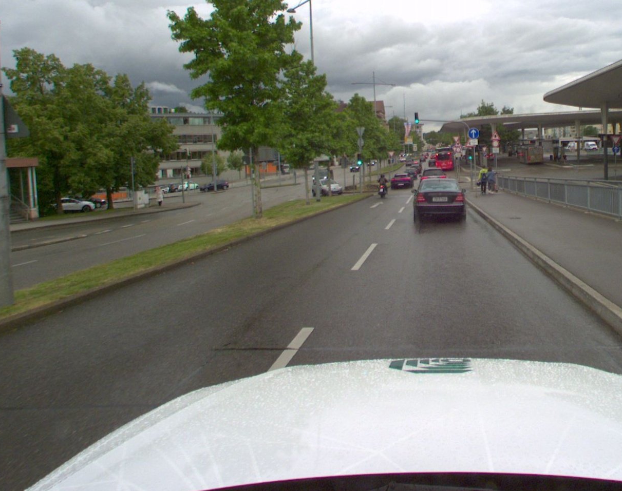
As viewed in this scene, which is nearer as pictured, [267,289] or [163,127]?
[267,289]

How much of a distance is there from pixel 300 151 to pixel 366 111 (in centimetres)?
2044

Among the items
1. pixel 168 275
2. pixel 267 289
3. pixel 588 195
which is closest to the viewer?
pixel 267 289

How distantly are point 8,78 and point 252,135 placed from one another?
29107 millimetres

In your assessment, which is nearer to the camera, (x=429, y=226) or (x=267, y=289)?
(x=267, y=289)

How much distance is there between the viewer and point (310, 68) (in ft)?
82.2

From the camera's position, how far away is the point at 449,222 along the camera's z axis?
15.0 m

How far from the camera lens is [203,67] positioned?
15530mm

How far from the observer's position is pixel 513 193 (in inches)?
1047

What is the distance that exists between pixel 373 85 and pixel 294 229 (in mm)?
49419

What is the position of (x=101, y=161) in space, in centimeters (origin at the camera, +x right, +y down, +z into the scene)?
(-1315, -561, 3596)

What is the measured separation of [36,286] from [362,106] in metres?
37.4

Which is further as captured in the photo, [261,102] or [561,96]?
[561,96]

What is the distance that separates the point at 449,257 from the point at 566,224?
4.43m

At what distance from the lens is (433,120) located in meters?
36.2

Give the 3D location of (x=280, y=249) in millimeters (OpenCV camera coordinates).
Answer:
(-539, 45, 10818)

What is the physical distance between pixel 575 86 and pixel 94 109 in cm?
3390

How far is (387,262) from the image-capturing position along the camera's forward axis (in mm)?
8576

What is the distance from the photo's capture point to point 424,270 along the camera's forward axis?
7718 mm

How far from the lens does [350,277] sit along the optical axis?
24.9 feet

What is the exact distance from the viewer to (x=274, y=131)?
16406mm

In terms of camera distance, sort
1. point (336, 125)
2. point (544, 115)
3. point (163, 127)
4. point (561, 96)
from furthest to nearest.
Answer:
1. point (544, 115)
2. point (163, 127)
3. point (561, 96)
4. point (336, 125)

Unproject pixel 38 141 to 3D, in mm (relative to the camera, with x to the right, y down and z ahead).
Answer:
(-17472, -7079, 37261)
